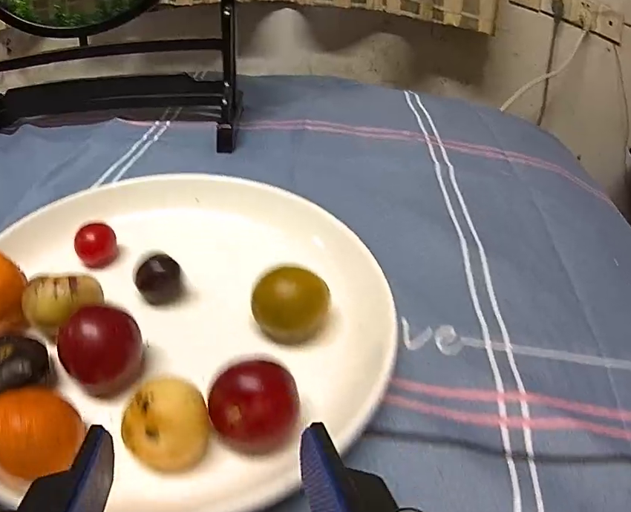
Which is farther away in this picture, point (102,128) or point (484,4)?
The farther one is point (484,4).

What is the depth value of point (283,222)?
Depth: 30.3 cm.

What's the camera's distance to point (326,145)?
45.4 cm.

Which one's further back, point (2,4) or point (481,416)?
Point (2,4) is the more distant one.

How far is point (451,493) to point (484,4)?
About 97.0 cm apart.

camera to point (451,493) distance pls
Its depth is about 18.0 cm.

